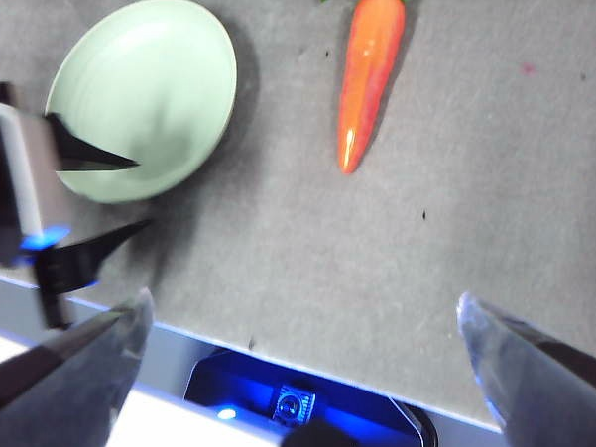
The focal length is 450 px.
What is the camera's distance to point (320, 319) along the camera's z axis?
13.04 inches

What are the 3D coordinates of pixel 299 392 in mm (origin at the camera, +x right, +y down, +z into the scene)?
(4, 334, 886)

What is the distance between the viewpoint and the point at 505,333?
108 mm

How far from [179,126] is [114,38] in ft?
0.404

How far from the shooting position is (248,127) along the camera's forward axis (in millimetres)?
388

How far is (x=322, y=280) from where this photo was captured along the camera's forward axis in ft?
1.107

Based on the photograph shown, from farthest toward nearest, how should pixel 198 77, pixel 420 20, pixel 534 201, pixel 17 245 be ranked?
pixel 198 77
pixel 420 20
pixel 534 201
pixel 17 245

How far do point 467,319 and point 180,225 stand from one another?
299 mm

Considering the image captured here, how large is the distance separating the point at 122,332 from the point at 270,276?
0.791 ft

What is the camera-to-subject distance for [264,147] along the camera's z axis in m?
0.379

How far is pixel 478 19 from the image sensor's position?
347mm

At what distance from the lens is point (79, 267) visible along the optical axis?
0.297 meters

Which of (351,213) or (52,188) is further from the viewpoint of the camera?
(351,213)

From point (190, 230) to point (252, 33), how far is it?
0.190 metres

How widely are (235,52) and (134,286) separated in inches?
8.99

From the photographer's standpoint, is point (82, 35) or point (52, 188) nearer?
point (52, 188)

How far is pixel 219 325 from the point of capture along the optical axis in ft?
1.161

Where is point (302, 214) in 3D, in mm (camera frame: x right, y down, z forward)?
(4, -7, 355)

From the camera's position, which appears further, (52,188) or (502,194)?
(502,194)

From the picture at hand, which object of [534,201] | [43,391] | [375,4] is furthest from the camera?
[375,4]

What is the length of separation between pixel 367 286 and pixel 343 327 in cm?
3.4

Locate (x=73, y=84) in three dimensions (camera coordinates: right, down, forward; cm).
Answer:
(-21.7, -13.5, 43.9)

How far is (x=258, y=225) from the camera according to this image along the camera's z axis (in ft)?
1.194
